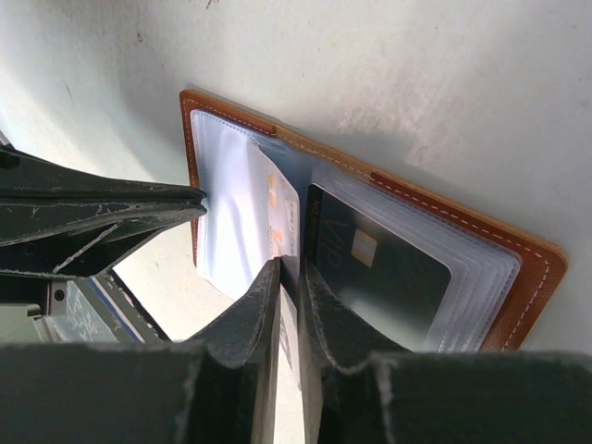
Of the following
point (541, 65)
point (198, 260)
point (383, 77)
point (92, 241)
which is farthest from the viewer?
point (198, 260)

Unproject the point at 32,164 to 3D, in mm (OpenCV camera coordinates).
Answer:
(-110, -24, 165)

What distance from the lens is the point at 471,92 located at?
0.323 feet

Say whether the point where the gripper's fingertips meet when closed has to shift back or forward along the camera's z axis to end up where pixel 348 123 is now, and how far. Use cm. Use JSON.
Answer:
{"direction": "back", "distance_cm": 2.2}

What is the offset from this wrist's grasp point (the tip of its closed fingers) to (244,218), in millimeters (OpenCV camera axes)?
(-20, -18, 25)

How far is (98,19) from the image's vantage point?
0.204 m

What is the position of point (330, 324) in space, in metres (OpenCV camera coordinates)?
(0.008, 0.022, 0.087)

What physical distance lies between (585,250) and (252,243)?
0.122 m

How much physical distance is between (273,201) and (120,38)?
0.123 metres

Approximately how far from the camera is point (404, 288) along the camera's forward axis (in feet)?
0.395

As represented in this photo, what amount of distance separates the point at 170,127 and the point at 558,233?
17.1 cm

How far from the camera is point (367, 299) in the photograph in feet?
0.438

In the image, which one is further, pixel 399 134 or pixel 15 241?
pixel 15 241

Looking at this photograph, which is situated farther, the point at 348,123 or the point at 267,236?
the point at 267,236

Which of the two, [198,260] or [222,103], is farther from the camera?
[198,260]

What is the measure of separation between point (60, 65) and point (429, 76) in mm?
255

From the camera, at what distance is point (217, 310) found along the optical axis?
0.838 ft

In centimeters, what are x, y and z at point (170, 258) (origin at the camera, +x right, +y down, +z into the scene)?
(-8.6, 2.5, 27.1)

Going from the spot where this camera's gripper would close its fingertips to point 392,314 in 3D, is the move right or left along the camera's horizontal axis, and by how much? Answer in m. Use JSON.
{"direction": "right", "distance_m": 0.033}

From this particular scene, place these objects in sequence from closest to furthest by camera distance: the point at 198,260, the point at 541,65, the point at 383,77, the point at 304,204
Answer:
the point at 541,65, the point at 383,77, the point at 304,204, the point at 198,260

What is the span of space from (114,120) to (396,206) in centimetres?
19.3

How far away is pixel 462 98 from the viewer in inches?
3.96

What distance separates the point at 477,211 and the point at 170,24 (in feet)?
0.466

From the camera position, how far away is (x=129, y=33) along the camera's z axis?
0.189 m

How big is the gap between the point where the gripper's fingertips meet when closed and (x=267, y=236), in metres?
0.021

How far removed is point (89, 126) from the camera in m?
0.270

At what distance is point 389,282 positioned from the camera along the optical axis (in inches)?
4.86
